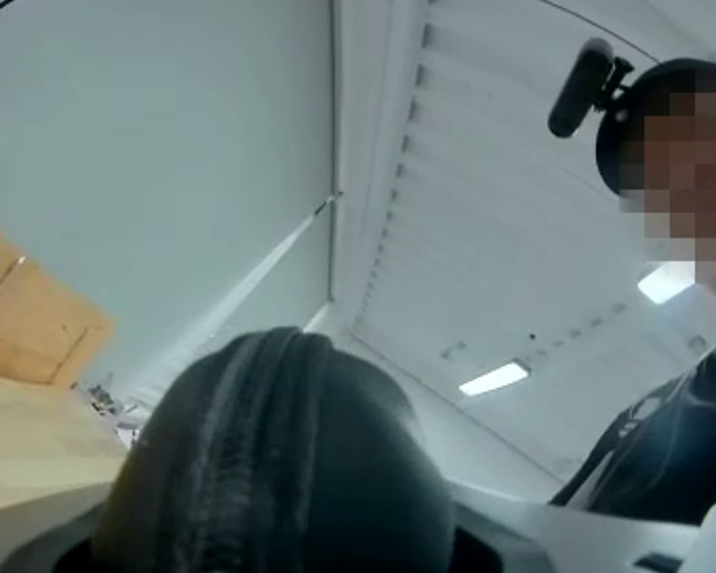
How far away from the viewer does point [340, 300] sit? 379.1 cm.
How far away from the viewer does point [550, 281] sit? 228.8 cm.
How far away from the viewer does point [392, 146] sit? 207.4 cm.
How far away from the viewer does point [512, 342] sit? 301.8 cm.
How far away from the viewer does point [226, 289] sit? 171.7 cm.
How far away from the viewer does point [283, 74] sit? 122.9 cm.
